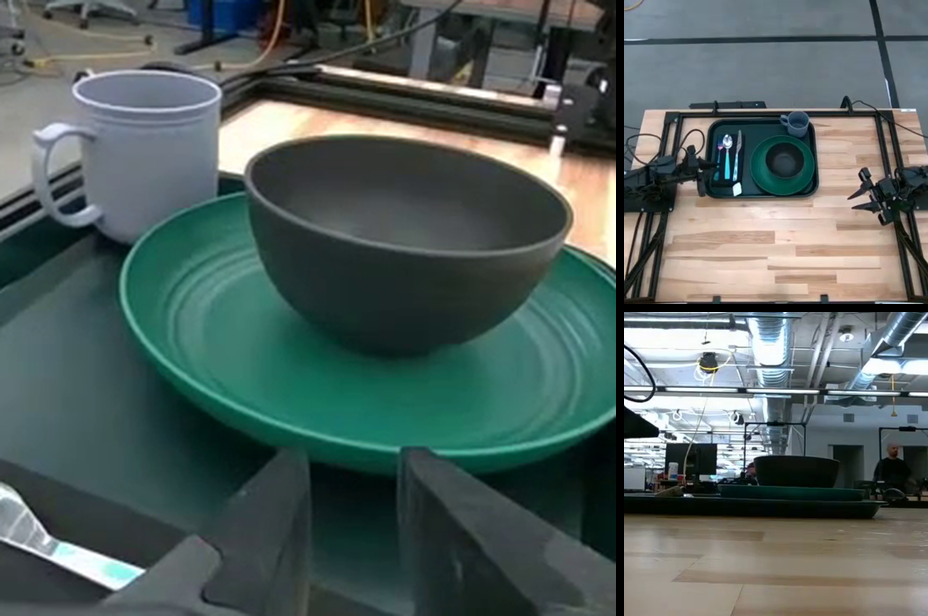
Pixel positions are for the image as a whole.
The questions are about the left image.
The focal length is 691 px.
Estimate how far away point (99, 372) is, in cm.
33.3
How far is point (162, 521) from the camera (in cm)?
26.1
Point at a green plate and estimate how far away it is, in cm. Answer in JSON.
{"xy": [546, 385], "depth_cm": 33.2}
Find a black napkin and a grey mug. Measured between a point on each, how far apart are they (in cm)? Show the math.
Black napkin: pixel (107, 510), depth: about 25.7 cm
Grey mug: pixel (141, 151), depth: about 39.9 cm
Offset across the image: about 17.8 cm
Depth offset = 39.9 - 25.7 = 14.2 cm
Total distance = sqrt(offset across the image^2 + depth offset^2) = sqrt(17.8^2 + 14.2^2) = 22.8 cm
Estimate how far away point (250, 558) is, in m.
0.069
